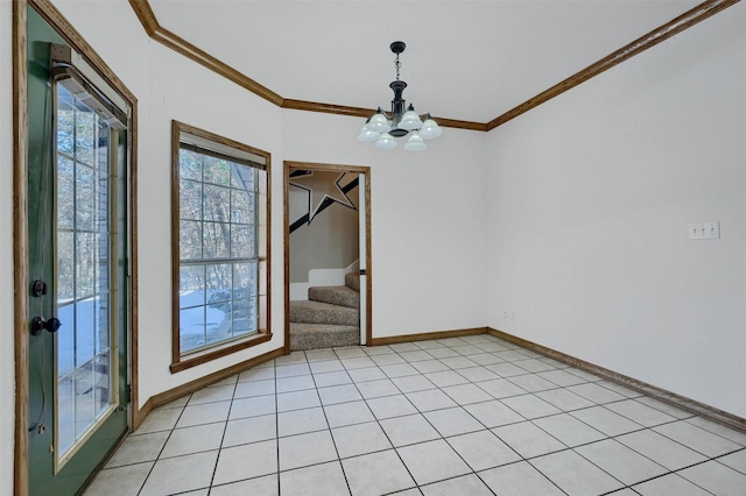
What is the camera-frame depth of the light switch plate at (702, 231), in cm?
237.5
